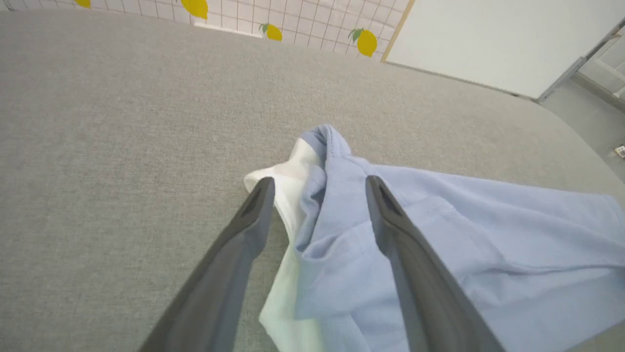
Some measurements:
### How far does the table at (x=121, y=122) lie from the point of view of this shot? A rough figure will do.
20 cm

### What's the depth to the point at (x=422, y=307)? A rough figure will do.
6 cm

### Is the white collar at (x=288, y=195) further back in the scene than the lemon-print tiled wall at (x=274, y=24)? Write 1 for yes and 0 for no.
0

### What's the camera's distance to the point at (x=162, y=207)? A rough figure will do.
17 cm

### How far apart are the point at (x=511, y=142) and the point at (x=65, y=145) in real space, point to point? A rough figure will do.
53 cm

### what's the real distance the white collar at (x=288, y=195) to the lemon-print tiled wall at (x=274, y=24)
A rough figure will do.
82 cm

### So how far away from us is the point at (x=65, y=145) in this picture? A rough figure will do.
17 cm

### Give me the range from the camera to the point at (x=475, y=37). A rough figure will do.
105 cm

